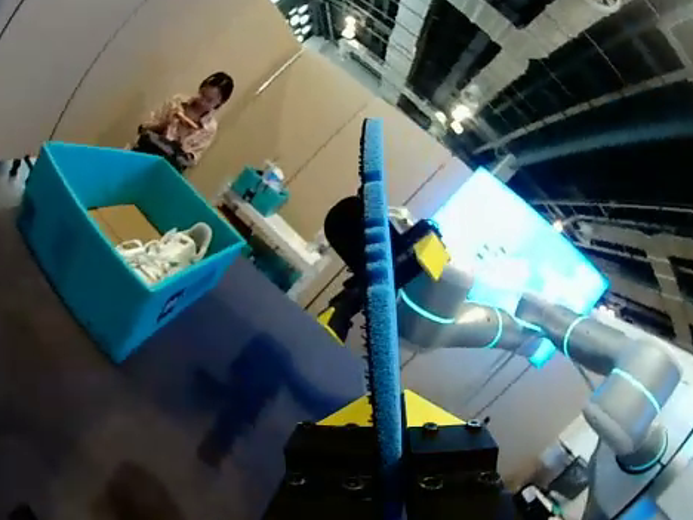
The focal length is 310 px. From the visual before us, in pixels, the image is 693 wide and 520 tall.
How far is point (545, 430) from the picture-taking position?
2.095 meters

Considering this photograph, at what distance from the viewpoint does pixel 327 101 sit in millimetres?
2281

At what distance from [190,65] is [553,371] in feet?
12.100

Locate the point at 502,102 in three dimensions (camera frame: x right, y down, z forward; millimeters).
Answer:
(2820, -3024, 4834)

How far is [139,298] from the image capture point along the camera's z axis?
0.946 ft

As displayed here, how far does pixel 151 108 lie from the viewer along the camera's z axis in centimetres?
175.1

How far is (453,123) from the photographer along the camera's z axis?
5781 millimetres

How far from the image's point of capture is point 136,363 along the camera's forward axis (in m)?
0.345

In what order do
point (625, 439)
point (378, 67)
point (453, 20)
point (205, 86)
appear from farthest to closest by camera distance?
point (378, 67) > point (453, 20) > point (205, 86) > point (625, 439)

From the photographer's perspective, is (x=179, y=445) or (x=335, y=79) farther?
(x=335, y=79)

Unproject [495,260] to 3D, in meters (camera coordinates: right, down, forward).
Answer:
(0.817, -0.005, 1.591)

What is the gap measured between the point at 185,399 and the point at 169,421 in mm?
54

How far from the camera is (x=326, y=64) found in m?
2.261

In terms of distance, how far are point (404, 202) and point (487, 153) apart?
489.7 centimetres

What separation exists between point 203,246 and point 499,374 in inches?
92.57

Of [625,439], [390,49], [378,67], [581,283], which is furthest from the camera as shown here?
[378,67]

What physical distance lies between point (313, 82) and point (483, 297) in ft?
6.872

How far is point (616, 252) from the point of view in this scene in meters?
4.616

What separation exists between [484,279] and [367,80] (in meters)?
5.939

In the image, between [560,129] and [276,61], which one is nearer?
[276,61]

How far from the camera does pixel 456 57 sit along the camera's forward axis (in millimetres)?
4582

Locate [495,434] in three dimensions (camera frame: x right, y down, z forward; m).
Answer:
(1.236, 1.515, 2.169)

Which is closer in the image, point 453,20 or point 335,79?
point 335,79
